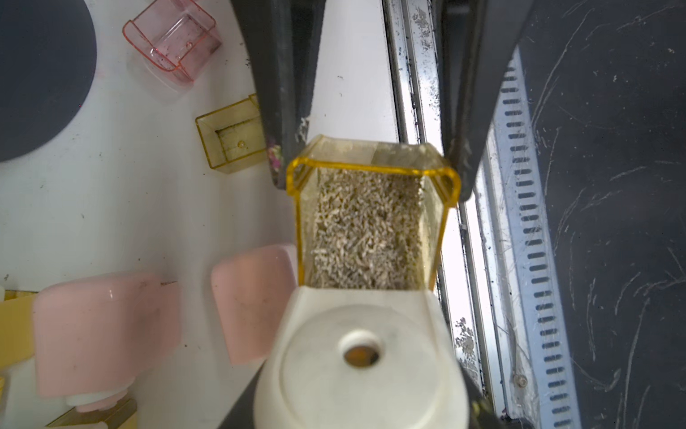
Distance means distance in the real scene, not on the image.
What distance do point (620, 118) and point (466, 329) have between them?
0.256 metres

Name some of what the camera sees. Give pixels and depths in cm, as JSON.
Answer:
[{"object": "white plastic pencil sharpener", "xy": [360, 400], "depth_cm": 5.6}]

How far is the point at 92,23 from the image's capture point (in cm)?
28.6

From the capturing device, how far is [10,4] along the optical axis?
209mm

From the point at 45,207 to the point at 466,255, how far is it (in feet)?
1.240

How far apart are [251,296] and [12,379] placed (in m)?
0.238

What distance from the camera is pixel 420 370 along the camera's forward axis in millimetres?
60

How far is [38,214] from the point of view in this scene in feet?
0.910

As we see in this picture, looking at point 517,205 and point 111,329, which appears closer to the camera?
point 111,329

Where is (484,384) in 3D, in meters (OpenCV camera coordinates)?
(0.130, 0.145, 0.272)

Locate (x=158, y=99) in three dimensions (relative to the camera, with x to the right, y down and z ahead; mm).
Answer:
(-168, -99, 284)

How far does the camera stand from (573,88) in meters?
0.286

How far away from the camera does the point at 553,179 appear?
0.921ft

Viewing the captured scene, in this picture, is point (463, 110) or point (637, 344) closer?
point (463, 110)

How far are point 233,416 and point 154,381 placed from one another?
266 millimetres

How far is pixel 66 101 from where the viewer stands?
26.7 cm

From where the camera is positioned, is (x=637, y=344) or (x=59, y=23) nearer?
(x=59, y=23)

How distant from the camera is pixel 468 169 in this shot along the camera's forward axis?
0.274ft
